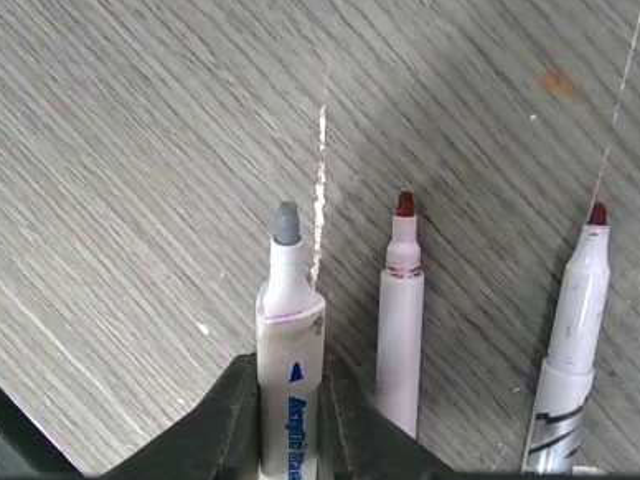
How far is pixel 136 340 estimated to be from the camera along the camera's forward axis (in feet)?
0.541

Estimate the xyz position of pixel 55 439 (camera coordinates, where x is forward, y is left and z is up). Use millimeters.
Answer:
(184, 78, -59)

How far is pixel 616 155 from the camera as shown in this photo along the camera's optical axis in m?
0.122

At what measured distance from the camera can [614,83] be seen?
0.119 m

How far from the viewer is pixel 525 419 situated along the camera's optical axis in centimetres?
14.1

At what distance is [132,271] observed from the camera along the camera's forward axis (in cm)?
16.0

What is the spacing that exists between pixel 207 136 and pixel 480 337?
0.074 metres

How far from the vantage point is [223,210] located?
14.8 centimetres

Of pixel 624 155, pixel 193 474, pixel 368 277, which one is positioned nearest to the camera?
pixel 193 474

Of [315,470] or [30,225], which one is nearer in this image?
[315,470]

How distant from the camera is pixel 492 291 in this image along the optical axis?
0.444ft

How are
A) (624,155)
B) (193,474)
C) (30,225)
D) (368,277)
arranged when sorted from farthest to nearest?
(30,225)
(368,277)
(624,155)
(193,474)

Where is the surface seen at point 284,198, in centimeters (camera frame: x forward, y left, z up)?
(14.3, 0.8, 0.9)

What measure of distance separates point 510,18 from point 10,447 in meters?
0.178

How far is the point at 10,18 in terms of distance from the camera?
15.0cm

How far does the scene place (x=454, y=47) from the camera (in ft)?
0.410

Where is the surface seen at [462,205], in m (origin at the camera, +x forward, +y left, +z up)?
(0.132, -0.029, 0.007)

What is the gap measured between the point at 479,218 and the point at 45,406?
0.132 m

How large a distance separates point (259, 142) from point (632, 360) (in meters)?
0.089

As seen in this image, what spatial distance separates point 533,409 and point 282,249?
0.214 feet

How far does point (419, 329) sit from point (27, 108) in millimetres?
106

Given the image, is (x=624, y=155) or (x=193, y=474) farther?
(x=624, y=155)
